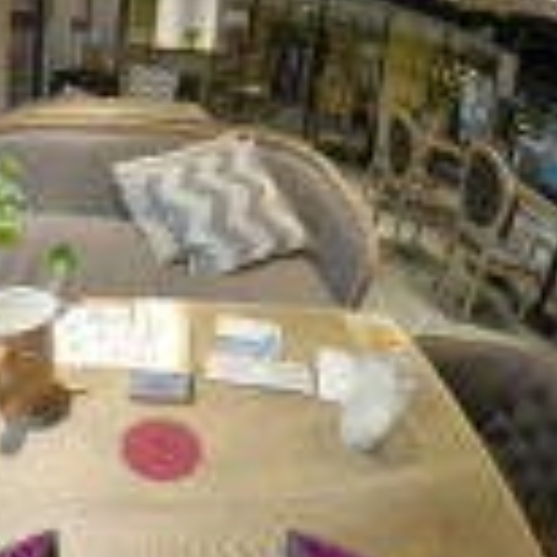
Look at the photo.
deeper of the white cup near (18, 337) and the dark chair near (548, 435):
dark chair
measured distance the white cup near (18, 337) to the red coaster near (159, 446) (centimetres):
19.7
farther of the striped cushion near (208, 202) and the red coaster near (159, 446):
striped cushion
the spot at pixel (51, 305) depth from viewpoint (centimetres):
46.9
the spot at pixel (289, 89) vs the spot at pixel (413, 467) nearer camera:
spot at pixel (413, 467)
